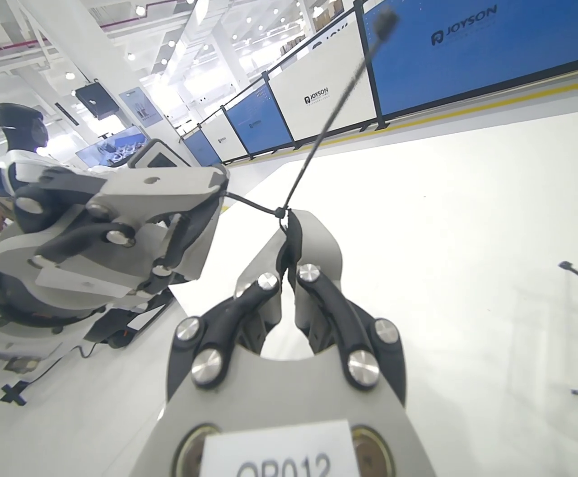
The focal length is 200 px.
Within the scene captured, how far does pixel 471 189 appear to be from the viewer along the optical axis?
0.285 meters

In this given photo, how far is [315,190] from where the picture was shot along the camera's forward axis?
0.479 meters

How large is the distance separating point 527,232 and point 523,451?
0.616 feet

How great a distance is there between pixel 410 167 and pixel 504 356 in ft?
1.045

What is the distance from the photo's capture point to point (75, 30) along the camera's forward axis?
2266 mm

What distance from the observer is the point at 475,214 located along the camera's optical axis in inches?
9.95

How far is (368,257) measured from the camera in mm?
277

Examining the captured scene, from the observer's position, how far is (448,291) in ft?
0.660

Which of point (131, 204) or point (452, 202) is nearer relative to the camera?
point (131, 204)

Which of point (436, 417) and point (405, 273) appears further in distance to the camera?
point (405, 273)

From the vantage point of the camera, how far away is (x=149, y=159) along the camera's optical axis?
0.589ft

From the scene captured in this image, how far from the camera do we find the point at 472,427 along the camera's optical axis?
0.130 metres

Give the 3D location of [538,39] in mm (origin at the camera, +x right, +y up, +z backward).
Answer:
(1152, 902, -972)

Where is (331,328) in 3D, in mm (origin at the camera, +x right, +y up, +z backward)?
(10, -38, -72)

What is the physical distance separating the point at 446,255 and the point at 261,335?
23.3 cm

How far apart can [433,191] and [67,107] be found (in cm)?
484.9

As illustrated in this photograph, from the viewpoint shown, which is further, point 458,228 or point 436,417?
point 458,228

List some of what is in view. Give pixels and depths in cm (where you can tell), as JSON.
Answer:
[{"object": "zip tie", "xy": [315, 143]}, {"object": "table", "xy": [452, 217], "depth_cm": 26.4}]
